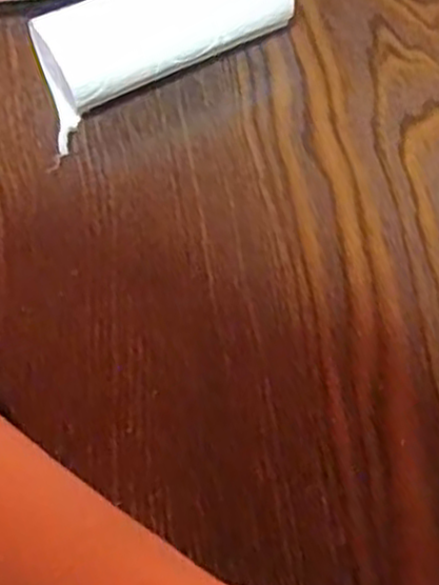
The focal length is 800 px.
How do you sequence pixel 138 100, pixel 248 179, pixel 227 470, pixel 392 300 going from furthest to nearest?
pixel 138 100 > pixel 248 179 > pixel 392 300 > pixel 227 470

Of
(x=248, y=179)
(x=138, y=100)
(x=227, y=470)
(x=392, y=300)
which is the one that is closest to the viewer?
(x=227, y=470)

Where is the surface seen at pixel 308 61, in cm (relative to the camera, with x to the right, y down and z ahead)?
(3.9, -9.9, 34.3)

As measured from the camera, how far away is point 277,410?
10.19 inches

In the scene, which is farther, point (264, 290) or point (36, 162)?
point (36, 162)

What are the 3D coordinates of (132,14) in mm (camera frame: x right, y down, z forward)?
(-34, -110, 321)

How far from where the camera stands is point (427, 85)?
13.04 inches

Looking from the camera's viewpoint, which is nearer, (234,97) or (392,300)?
(392,300)

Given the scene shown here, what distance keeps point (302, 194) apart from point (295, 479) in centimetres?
11.4

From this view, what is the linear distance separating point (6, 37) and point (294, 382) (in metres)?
0.212

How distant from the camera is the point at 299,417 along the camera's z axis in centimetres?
25.7

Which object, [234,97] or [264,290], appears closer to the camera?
[264,290]

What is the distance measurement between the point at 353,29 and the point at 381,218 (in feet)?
0.338

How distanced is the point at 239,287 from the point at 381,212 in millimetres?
62

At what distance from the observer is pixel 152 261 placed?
11.60 inches

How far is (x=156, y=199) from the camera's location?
0.312 m

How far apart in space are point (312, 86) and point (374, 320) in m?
0.114

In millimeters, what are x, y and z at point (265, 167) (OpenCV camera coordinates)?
(18, -49, 314)

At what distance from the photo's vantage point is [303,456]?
24.9 cm

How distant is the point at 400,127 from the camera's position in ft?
1.049

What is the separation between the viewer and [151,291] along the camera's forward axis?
288 mm

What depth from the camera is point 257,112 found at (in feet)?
1.090

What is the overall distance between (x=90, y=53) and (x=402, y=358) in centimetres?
16.9
